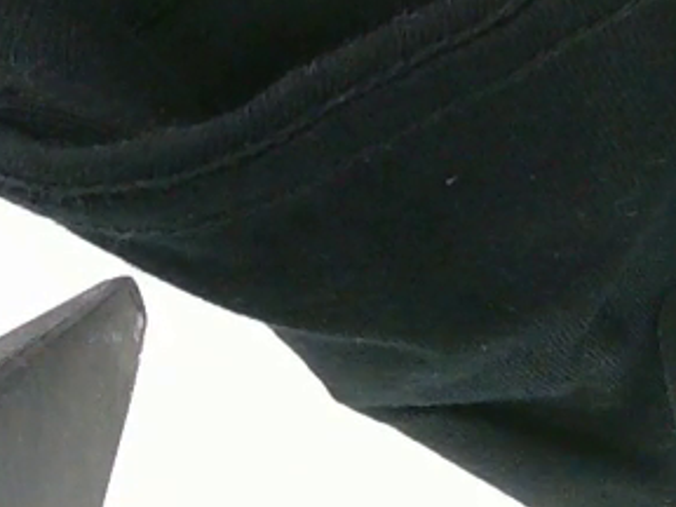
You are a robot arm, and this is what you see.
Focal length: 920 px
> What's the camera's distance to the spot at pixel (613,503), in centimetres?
approx. 16.2 cm
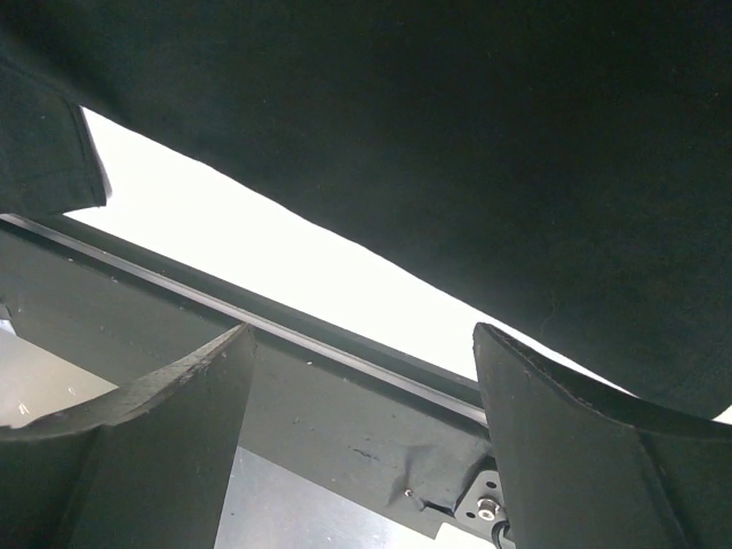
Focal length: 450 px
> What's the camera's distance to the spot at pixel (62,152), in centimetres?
approx. 25.1 cm
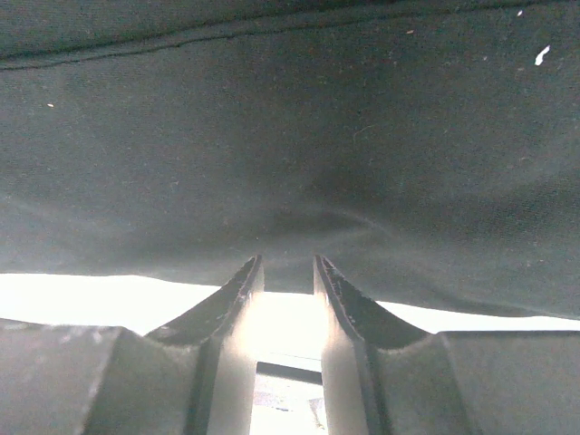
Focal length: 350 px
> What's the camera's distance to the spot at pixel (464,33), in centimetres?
approx. 9.4 cm
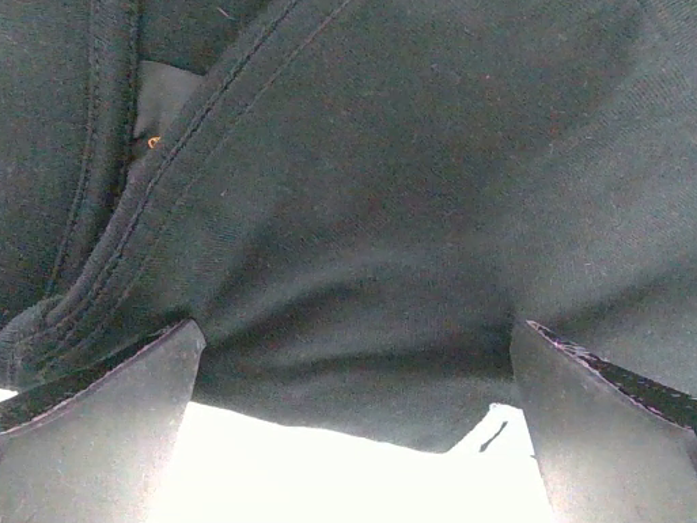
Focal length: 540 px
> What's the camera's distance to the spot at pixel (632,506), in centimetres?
approx. 8.2 cm
